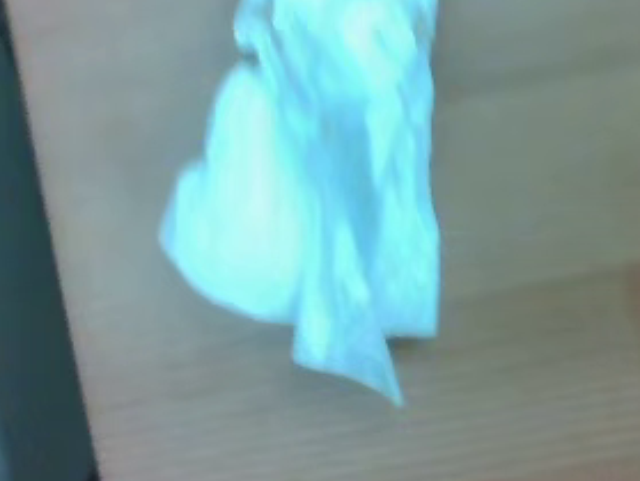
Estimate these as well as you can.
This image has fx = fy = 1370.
- What depth would a depth sensor at the camera report for the spot at [251, 60]? Reply in plain English.
- Looks like 321 mm.
- Say the depth of the tissue at [315, 133]. Reply in plain English.
- About 293 mm.
- In this picture, how far from the camera is the spot at [611, 456]? Reply in plain English.
- Somewhere near 327 mm.
- For this image, determine the depth of the spot at [349, 188]. Reply in plain English.
- Somewhere near 294 mm.
- What's the distance to the spot at [182, 74] from the camera position? Reply in plain English.
- Estimated at 328 mm.
